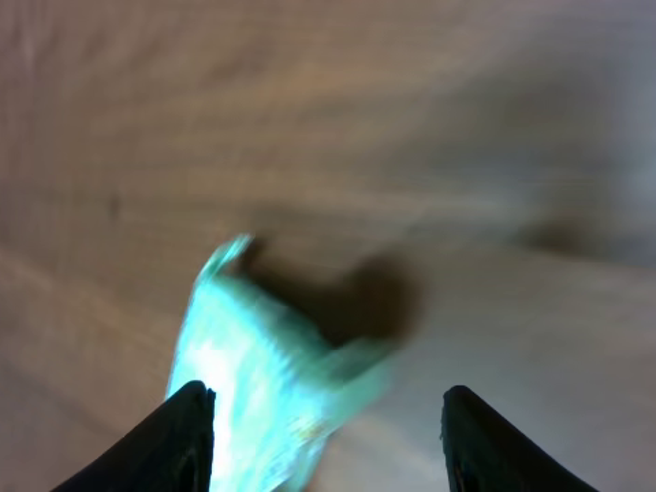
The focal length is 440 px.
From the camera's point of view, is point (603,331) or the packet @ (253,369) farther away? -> the packet @ (253,369)
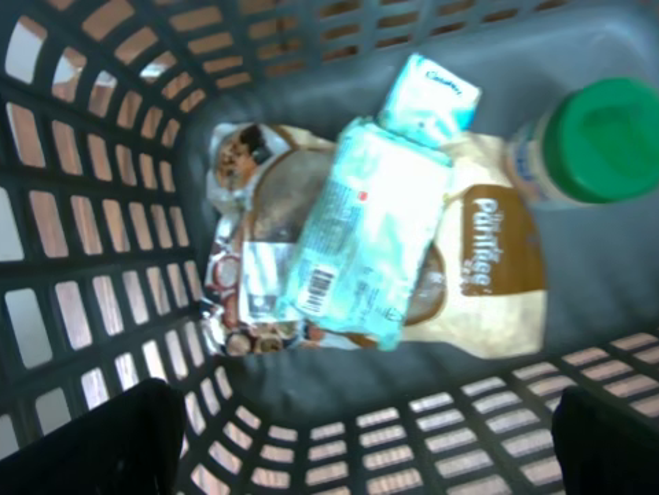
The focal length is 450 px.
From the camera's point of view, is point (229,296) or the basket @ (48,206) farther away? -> point (229,296)
